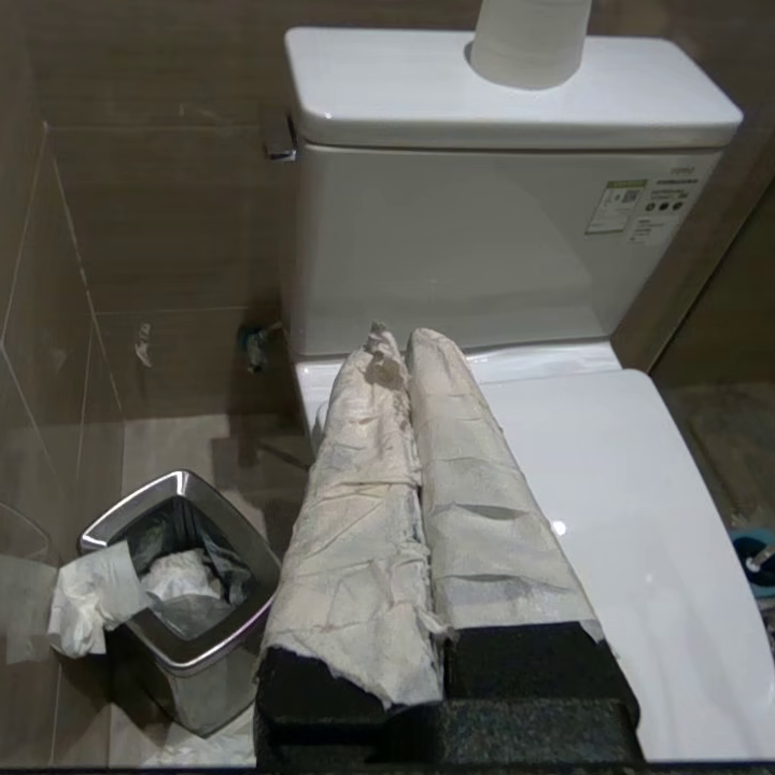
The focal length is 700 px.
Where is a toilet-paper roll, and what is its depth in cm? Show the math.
Position in the image: (532, 30)
Edges: (471, 44), (582, 44)
Size in pixels = 582 - 471 = 111 px
True size ≈ 10.2 cm
Distance from the camera = focal length · true size / size in pixels = 700 · 10.2 / 111 = 64.3 cm
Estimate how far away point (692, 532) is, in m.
0.69
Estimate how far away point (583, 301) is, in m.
0.81
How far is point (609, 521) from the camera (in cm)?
68.8
